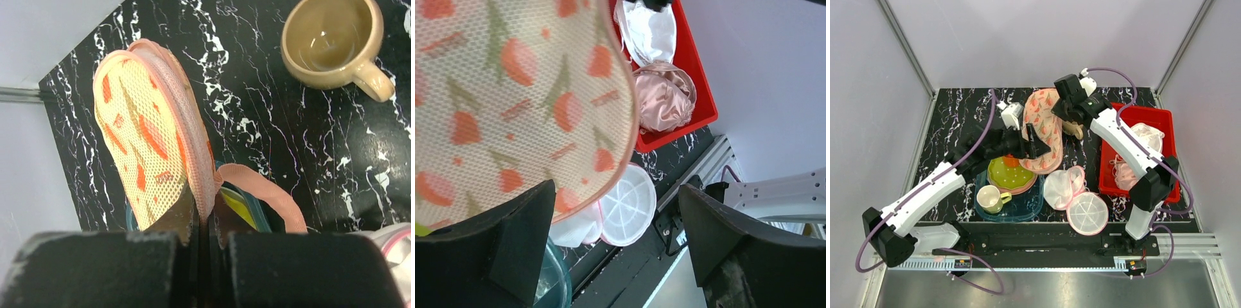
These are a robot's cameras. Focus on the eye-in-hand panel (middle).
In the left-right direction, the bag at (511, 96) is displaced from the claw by 75 mm to the left.
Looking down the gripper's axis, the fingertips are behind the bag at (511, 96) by 62 mm.
